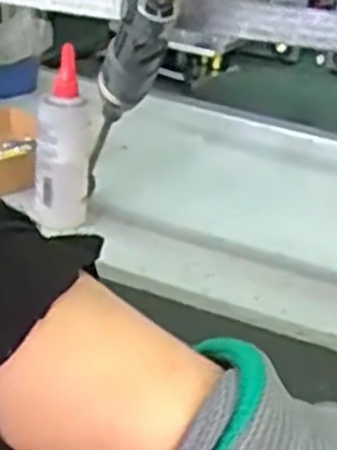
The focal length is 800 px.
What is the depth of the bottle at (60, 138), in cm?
77.3
